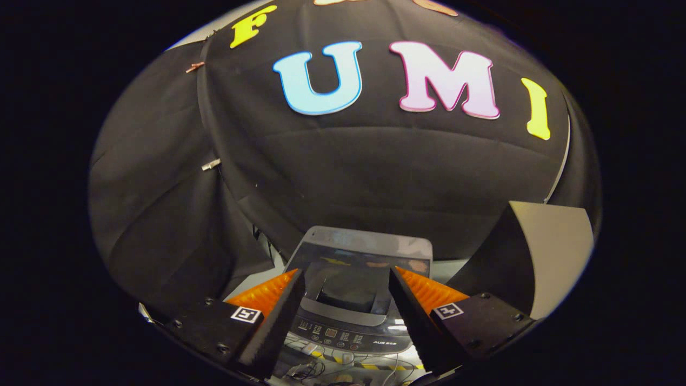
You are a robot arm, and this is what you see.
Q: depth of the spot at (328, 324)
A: 0.257m.
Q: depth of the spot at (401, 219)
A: 0.724m.
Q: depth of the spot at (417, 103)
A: 0.434m.
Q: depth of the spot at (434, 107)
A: 0.423m.
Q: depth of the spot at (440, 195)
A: 0.601m.
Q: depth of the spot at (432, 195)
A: 0.612m.
